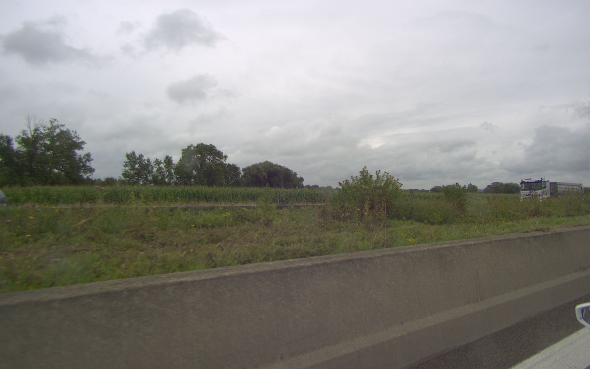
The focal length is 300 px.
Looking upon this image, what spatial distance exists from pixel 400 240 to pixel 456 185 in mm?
4091

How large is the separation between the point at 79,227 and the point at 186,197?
31515 millimetres

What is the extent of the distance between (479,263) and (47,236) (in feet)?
15.8

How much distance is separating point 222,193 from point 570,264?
1332 inches

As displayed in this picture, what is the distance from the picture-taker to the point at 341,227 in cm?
445

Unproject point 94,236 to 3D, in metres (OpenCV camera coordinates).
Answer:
(-2.20, 0.52, 3.28)

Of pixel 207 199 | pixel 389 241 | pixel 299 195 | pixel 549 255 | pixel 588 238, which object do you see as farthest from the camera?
pixel 299 195

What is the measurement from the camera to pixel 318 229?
445 centimetres

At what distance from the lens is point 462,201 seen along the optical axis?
6.76 metres

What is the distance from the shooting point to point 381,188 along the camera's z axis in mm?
6085

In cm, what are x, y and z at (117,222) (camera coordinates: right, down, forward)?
(-236, 45, 398)

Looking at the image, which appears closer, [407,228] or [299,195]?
[407,228]

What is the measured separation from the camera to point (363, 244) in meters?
2.96

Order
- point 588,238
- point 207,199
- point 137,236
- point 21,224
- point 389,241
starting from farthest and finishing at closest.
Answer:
point 207,199
point 588,238
point 21,224
point 137,236
point 389,241

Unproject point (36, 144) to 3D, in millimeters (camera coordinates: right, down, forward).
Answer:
(-60956, -9612, 70813)

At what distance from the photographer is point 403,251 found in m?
2.77

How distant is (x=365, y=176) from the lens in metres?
6.18

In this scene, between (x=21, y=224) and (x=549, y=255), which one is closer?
(x=21, y=224)

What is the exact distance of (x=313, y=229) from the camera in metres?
4.45

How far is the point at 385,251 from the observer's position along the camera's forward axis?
2709 millimetres

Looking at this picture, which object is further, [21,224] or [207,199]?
[207,199]

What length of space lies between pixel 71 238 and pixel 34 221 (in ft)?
3.16

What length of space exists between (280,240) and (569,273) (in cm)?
436
